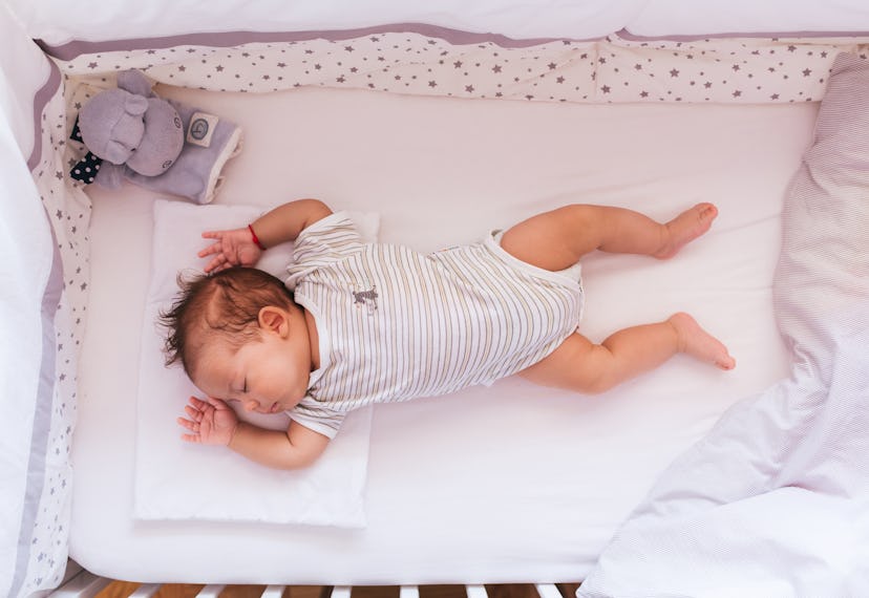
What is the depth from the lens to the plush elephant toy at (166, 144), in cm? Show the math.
Edge pixels: (78, 110), (219, 184)
Physical span across the line of sight ≈ 25.6 cm
Apparent span = sqrt((219 - 78)^2 + (184 - 110)^2) = 159 px
Focal length ≈ 710 px
Distance = focal length * physical span / apparent span = 710 * 25.6 / 159 = 114.3 cm
